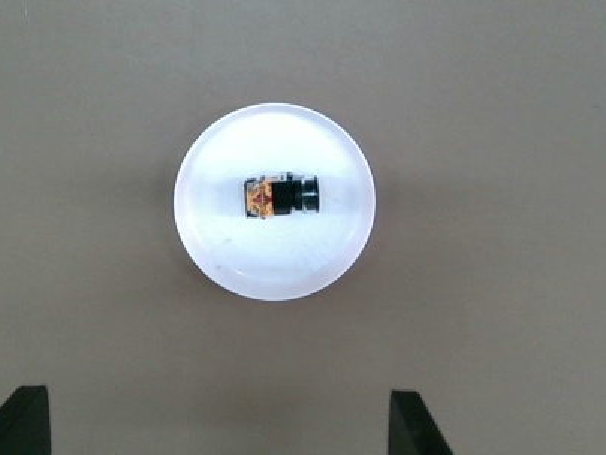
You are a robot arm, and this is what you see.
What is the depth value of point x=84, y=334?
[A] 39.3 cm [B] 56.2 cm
[B]

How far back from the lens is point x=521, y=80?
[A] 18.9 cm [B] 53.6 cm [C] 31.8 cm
[B]

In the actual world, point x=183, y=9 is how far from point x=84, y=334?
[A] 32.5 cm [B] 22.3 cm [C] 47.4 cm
[A]

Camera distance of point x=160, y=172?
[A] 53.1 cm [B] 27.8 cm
[A]

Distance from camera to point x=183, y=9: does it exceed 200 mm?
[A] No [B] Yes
[B]

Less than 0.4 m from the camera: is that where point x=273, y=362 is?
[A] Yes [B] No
[B]

